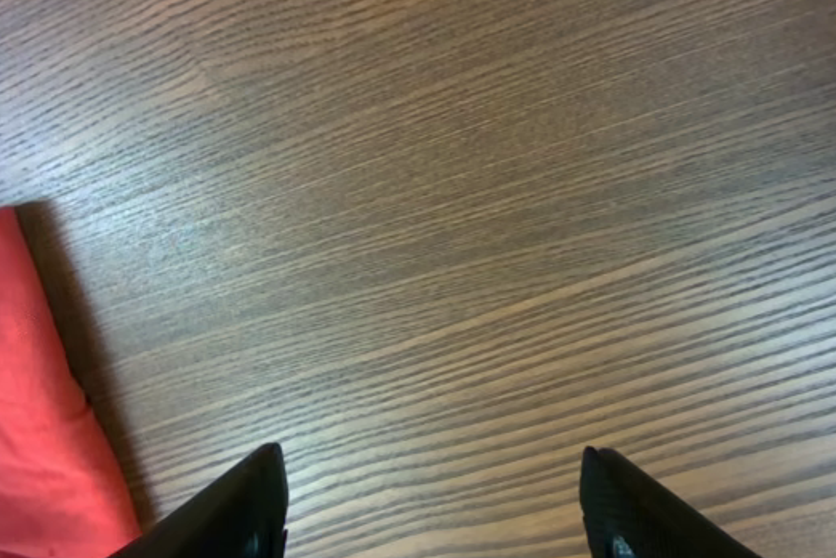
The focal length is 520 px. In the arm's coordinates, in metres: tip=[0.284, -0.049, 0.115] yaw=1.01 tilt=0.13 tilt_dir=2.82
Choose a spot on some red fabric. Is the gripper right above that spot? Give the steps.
Red fabric: at (36, 510)
Where the gripper would land: (456, 270)
Error right in the image ≈ -0.207 m
Error up in the image ≈ -0.124 m
Image right, in the arm's axes = (cos(yaw), sin(yaw)) = (cos(1.01), sin(1.01)) = (0.532, 0.847)
Image up, in the arm's axes = (-sin(yaw), cos(yaw)) = (-0.847, 0.532)
Move = error right * image right + error up * image up = -0.207 * (0.532, 0.847) + (-0.124) * (-0.847, 0.532) = (-0.005, -0.241) m
Goal = tip + move = (0.284, -0.049) + (-0.005, -0.241) = (0.279, -0.290) m
Length of the move = sqrt((-0.005)^2 + (-0.241)^2) = 0.241 m
Lined up (within 0.02 m)? 0.241 >= 0.02, so no
